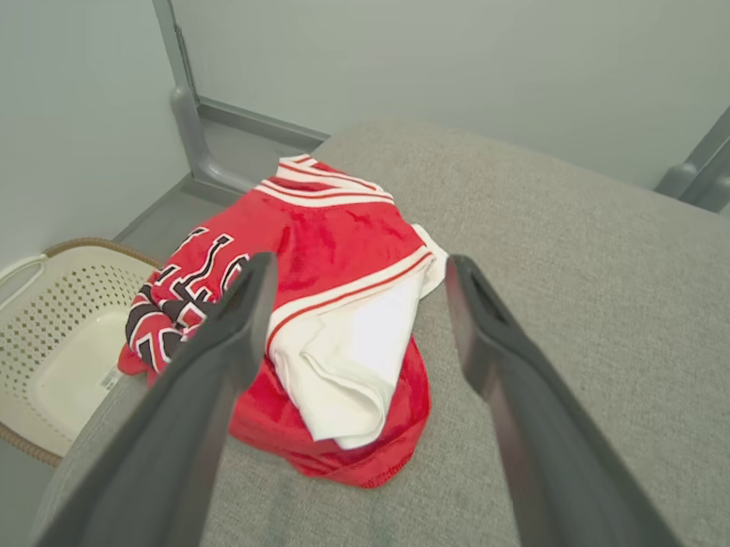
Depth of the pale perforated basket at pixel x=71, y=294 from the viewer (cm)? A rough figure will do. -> Looks like 58 cm.
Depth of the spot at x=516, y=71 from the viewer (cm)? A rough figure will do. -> Looks like 66 cm.
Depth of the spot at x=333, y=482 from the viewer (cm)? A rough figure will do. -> Looks like 24 cm.
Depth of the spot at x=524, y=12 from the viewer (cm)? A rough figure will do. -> Looks like 59 cm.
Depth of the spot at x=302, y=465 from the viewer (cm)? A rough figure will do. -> Looks like 24 cm.
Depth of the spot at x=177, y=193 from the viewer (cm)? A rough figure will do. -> Looks like 74 cm.
